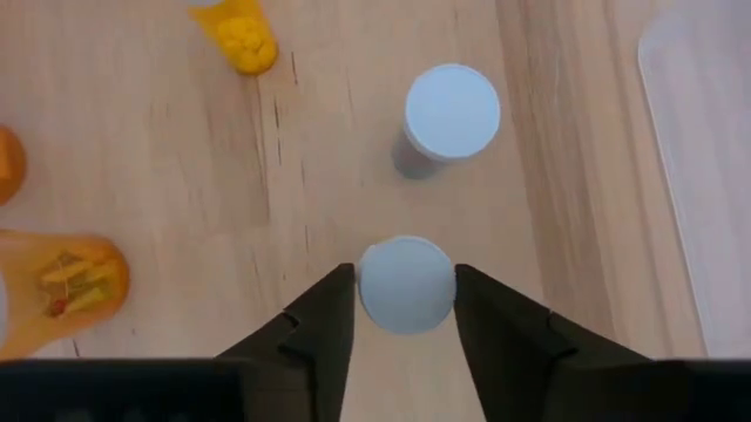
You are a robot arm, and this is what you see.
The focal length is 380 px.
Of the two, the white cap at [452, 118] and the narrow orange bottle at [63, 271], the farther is the narrow orange bottle.
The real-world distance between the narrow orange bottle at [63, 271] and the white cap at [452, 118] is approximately 13.9 cm.
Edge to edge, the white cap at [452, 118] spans 2.5 cm.
